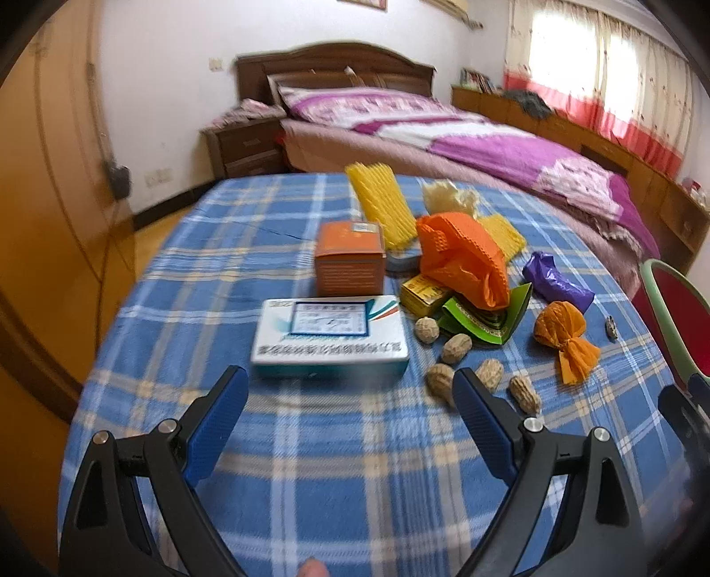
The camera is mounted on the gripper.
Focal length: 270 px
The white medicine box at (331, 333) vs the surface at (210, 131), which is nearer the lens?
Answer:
the white medicine box at (331, 333)
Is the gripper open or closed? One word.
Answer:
Open
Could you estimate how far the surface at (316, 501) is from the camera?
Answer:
around 10.6 centimeters
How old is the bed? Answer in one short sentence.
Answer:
I can't tell the bed's age from the photo.
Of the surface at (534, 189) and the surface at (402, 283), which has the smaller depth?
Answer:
the surface at (402, 283)
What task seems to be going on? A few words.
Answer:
Picking up or sorting tabletop items
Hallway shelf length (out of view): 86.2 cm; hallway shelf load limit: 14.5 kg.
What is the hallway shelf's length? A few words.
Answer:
86.2 cm
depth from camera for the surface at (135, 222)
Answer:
around 138.0 centimeters
